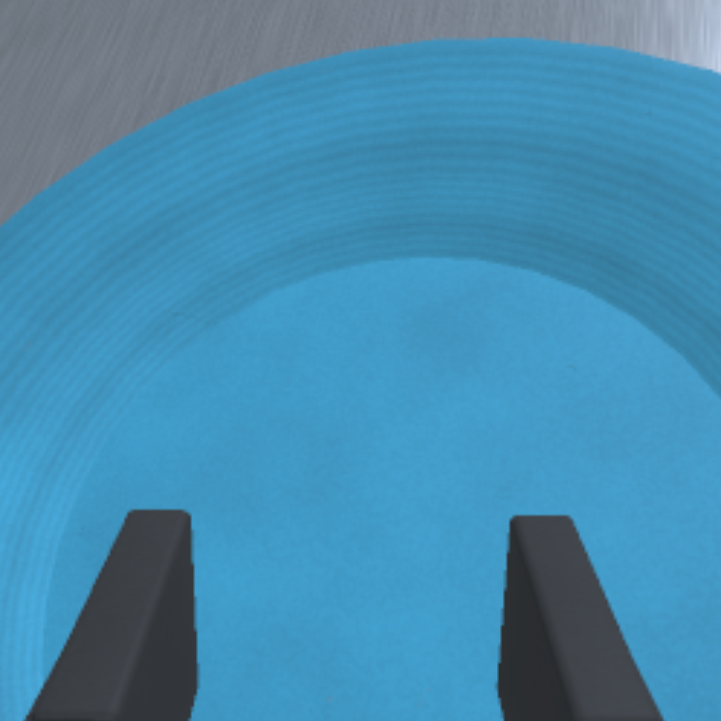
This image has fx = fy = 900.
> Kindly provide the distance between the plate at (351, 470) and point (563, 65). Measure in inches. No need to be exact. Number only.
3
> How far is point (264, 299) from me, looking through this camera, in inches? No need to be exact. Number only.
6
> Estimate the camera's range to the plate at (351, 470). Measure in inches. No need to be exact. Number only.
5
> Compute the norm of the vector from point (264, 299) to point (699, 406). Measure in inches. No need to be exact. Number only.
3
